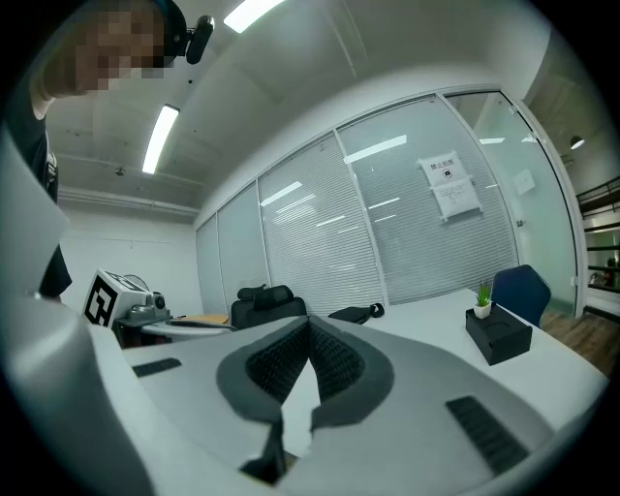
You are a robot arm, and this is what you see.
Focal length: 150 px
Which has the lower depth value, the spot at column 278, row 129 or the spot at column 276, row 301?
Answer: The spot at column 276, row 301.
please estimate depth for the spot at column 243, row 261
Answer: 1.73 m.
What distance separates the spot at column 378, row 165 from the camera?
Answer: 1.00 m.
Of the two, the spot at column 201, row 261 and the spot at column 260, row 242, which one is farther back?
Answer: The spot at column 201, row 261.
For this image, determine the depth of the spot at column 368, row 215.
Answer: 1.05 m.
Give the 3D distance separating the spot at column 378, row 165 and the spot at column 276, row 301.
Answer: 1.41 m.
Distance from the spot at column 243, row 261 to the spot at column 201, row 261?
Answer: 1.48 m.
